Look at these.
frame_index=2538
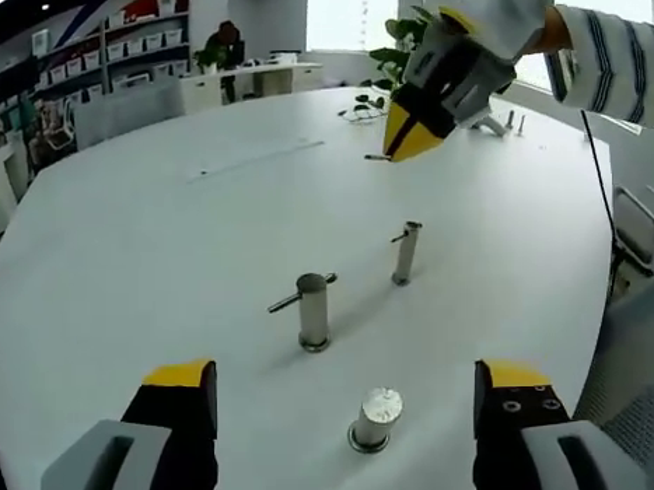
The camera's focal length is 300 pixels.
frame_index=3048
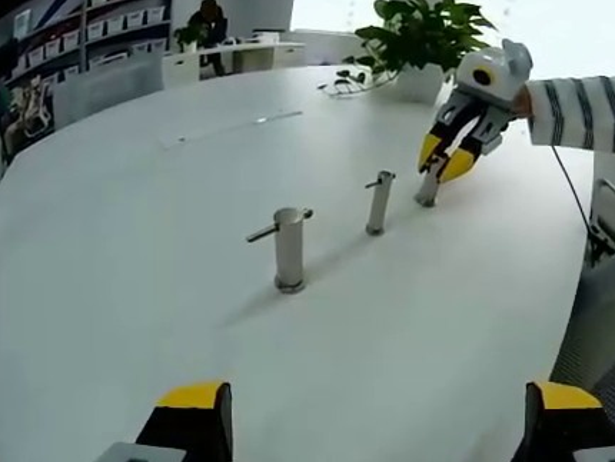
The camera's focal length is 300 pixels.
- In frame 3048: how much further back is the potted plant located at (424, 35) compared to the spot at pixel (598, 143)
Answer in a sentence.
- Along the optical axis, the potted plant located at (424, 35) is offset behind the spot at pixel (598, 143) by 404 mm.
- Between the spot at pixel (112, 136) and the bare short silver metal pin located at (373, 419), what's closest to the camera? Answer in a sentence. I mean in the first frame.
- For the spot at pixel (112, 136) versus the bare short silver metal pin located at (373, 419), closer to the camera is the bare short silver metal pin located at (373, 419).
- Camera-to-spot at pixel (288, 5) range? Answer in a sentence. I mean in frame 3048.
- From where the picture was taken, the spot at pixel (288, 5) is about 3287 mm away.
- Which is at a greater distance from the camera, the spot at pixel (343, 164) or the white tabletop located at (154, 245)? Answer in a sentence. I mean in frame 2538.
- Between the white tabletop located at (154, 245) and the spot at pixel (343, 164), the one that lies farther from the camera is the spot at pixel (343, 164).
